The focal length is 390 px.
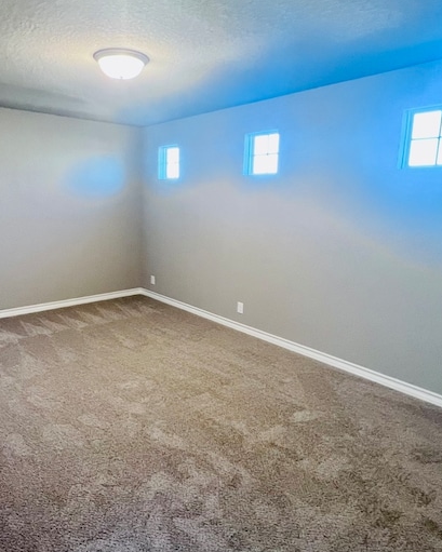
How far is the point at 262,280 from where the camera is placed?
430cm

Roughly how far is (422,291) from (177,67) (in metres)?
2.55

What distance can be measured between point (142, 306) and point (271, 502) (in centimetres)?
376

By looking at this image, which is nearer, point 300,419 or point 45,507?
point 45,507

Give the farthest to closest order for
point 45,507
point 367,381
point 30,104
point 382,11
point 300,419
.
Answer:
1. point 30,104
2. point 367,381
3. point 300,419
4. point 382,11
5. point 45,507

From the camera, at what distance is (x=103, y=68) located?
2830 millimetres

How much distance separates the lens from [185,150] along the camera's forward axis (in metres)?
5.06

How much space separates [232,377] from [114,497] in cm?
162

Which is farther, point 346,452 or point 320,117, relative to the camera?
point 320,117

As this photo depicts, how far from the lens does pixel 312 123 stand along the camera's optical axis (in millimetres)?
3788

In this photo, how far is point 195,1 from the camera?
2102 mm

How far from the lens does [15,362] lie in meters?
3.34

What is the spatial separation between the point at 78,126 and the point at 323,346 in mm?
4040

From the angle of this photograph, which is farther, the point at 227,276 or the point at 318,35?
the point at 227,276

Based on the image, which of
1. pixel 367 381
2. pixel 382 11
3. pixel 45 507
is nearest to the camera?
pixel 45 507

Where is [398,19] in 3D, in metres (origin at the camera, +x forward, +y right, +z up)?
(2.36, 0.95, 1.39)

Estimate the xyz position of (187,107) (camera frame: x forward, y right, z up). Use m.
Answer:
(4.46, -0.40, 1.85)

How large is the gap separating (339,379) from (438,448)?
98 cm

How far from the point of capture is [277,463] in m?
2.23

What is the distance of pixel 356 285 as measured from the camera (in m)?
3.56

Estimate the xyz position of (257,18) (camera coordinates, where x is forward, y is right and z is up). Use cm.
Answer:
(231, 19, 142)

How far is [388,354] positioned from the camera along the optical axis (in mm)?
3354

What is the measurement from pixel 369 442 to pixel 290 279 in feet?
6.11
